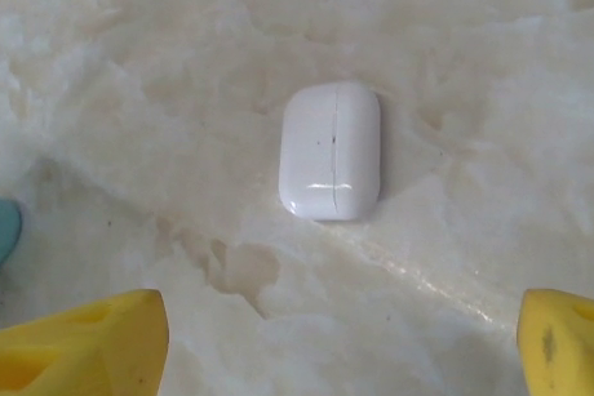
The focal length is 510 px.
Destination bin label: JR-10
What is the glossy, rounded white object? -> It looks like a wireless earbud charging case.
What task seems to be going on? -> A gripper seems to be getting ready to pick up a small white case.
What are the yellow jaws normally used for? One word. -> Gripping
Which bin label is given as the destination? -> The destination bin label is JR-10.
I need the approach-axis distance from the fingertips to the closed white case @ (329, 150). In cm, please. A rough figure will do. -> 12 centimetres.
